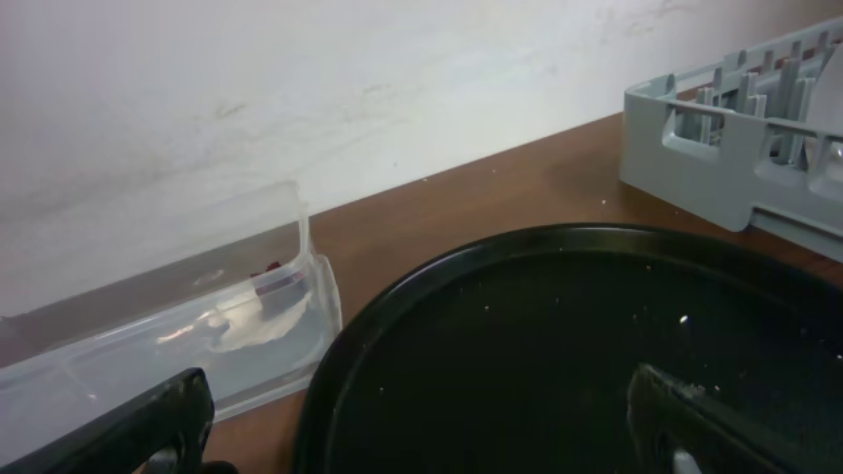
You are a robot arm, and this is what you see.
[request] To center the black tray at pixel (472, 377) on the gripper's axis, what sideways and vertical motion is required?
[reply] 36 mm right, 153 mm down
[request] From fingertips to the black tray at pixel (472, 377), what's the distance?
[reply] approx. 226 mm
